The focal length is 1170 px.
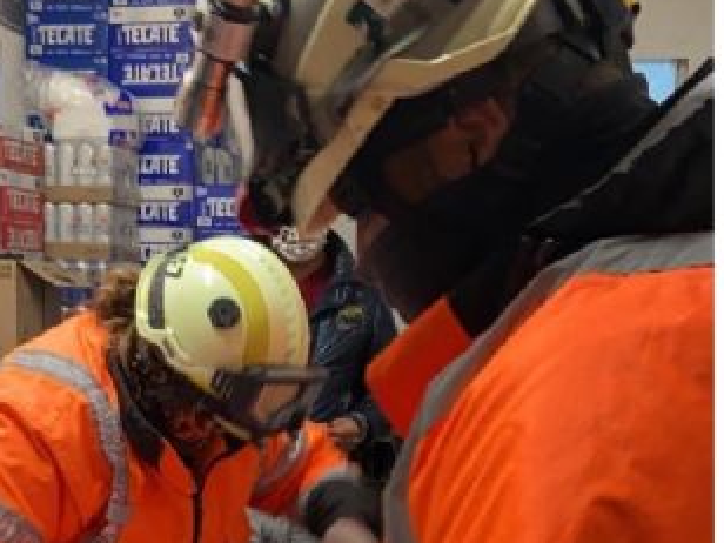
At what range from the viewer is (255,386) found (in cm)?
203

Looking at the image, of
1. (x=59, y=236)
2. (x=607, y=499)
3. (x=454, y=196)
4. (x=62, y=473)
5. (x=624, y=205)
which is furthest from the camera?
(x=59, y=236)

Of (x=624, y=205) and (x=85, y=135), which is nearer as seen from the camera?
(x=624, y=205)

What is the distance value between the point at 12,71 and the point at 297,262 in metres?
1.50

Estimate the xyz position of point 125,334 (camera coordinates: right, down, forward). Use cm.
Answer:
(-43, 12, 212)

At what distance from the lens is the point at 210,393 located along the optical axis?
205 centimetres

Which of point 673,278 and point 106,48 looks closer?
point 673,278

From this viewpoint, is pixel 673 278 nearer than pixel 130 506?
Yes

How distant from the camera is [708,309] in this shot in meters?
0.70

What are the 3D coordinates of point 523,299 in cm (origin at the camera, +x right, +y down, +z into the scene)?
(11, 2, 84)

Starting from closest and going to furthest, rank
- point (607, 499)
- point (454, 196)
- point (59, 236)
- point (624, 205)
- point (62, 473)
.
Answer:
point (607, 499), point (624, 205), point (454, 196), point (62, 473), point (59, 236)

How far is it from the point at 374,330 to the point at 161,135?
1300 mm

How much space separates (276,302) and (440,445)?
1364 mm

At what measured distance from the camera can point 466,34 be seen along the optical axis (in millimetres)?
939

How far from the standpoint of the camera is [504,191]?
96 centimetres

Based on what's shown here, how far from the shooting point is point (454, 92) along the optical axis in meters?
0.96

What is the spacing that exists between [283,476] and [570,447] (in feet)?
6.46

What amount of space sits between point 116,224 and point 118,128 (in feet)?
1.44

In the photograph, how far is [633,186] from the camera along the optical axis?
2.66 ft

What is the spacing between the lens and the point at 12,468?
1.87 meters

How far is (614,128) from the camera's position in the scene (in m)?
0.94

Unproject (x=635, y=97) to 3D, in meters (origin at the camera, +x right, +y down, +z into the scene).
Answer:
(0.22, -0.14, 0.95)

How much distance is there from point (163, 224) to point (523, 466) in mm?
3959
